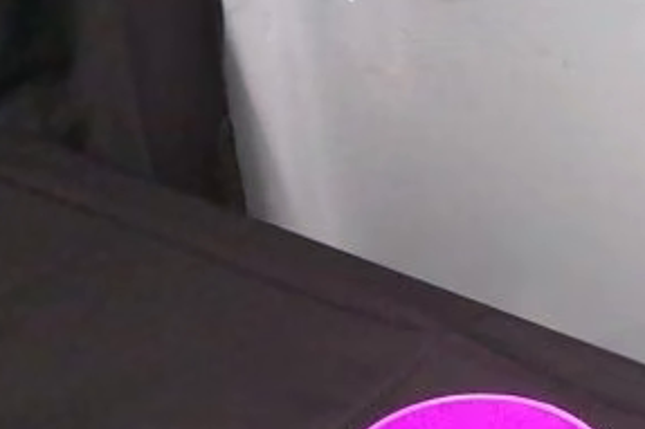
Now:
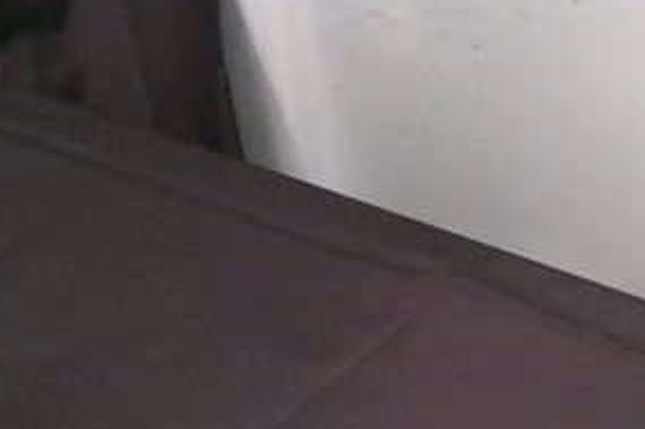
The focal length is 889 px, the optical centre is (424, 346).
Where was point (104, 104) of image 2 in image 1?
[105, 152]
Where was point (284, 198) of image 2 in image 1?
[282, 252]
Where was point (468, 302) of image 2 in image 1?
[460, 358]
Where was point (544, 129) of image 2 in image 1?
[534, 184]
